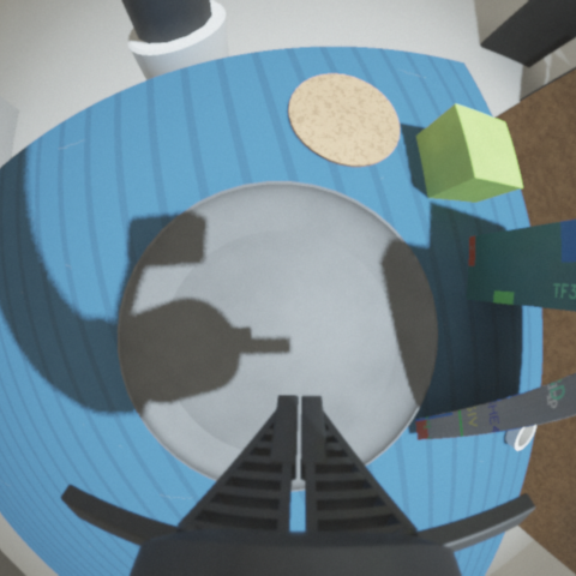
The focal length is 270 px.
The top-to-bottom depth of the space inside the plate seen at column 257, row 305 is 1.2 cm.
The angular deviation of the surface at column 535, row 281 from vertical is 0°.
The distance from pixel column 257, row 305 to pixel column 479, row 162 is 17.1 cm.
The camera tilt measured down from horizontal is 84°.
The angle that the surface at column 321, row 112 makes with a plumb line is 90°.
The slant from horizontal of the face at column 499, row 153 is 0°.
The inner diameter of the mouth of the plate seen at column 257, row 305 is 21.5 cm.
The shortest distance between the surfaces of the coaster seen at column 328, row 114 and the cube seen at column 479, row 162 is 1.8 cm.
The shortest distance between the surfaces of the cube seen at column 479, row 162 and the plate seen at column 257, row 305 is 5.1 cm.
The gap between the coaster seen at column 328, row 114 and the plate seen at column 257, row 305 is 3.0 cm.
